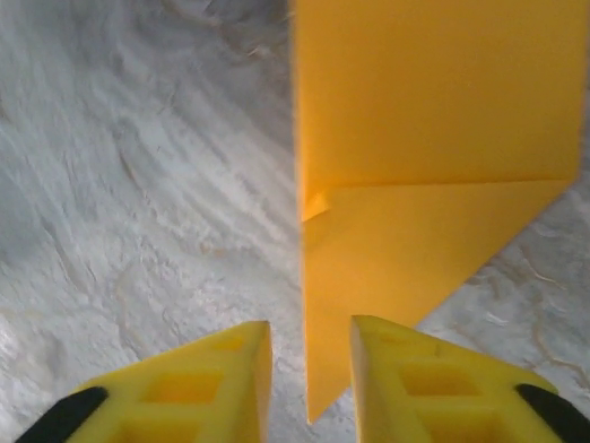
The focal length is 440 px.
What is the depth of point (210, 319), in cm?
19.3
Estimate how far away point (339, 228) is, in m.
0.171
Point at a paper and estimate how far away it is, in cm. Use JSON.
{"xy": [442, 31], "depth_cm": 16.7}
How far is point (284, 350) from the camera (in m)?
0.182
